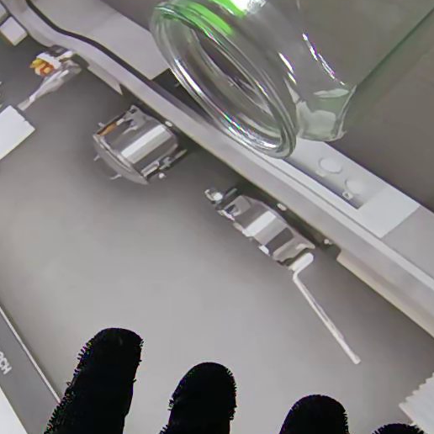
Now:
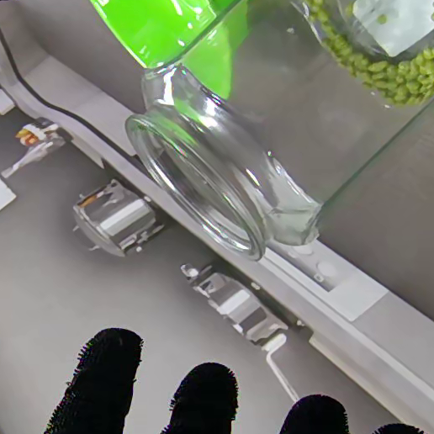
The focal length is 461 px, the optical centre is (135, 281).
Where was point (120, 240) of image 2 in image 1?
[142, 167]
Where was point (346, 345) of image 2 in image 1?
[374, 261]
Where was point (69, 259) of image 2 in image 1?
[91, 190]
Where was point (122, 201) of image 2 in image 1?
[143, 127]
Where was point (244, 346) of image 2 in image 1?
[270, 267]
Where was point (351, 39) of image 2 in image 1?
out of view
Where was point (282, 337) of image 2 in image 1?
[309, 256]
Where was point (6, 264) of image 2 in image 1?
[29, 198]
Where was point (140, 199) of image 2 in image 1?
[161, 124]
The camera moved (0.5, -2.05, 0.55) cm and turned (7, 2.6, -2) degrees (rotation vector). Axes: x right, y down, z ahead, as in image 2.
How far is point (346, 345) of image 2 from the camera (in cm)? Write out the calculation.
Same point in image 1: (374, 261)
Lens distortion: small
Without the rotation = (374, 261) rotated by (-7, -2.6, 2) degrees = (348, 325)
Disparity in y = 325 - 345 = -20 px
Pixels from centre = 325 - 281 = 44 px
Depth = (focal length × move down - pixels from centre × move ahead) / disparity = (461 × (-2.05) - 44 × 0.55) / (-20) = (-945.05 - 24.2) / (-20) = -969.25 / (-20) = 48.5 cm
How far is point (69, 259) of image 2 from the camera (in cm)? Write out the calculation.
Same point in image 1: (91, 190)
Lens distortion: small
Without the rotation = (91, 190) rotated by (-7, -2.6, 2) degrees = (73, 245)
Disparity in y = 245 - 259 = -14 px
Pixels from centre = 245 - 281 = -36 px
Depth = (focal length × move down - pixels from centre × move ahead) / disparity = (461 × (-2.05) - (-36) × 0.55) / (-14) = (-945.05 - (-19.8)) / (-14) = -925.25 / (-14) = 66.1 cm
